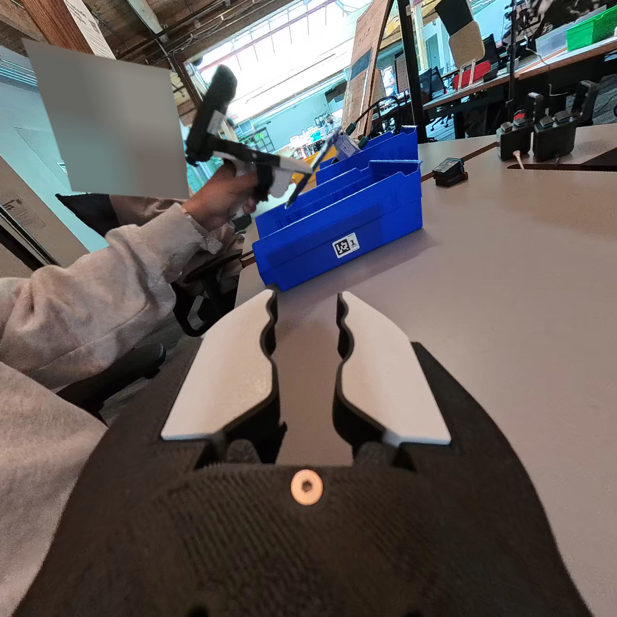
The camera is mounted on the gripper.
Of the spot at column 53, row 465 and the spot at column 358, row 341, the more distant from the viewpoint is the spot at column 53, row 465.
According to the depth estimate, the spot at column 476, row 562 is 4.2 centimetres from the camera.
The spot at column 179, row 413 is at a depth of 6.8 centimetres.
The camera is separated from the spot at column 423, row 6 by 477.9 centimetres.
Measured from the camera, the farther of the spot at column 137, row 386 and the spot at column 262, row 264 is the spot at column 137, row 386.
